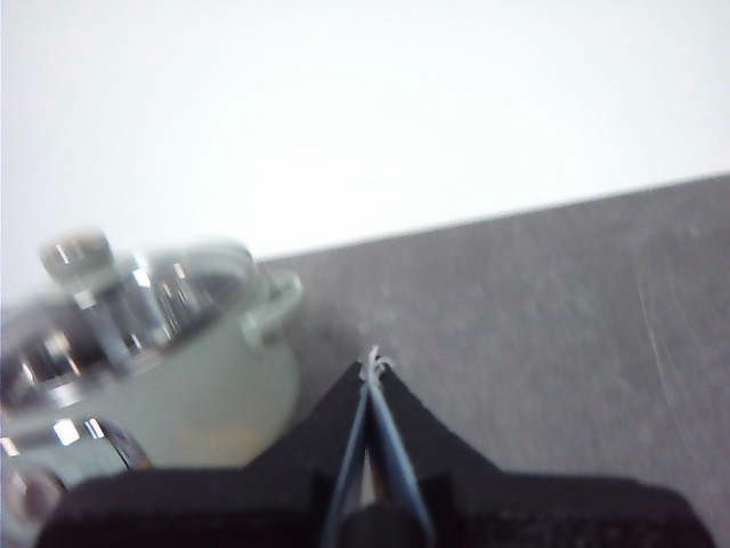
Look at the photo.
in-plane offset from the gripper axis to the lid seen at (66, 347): Left: 26.8 cm / down: 15.2 cm
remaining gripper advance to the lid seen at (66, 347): 29.3 cm
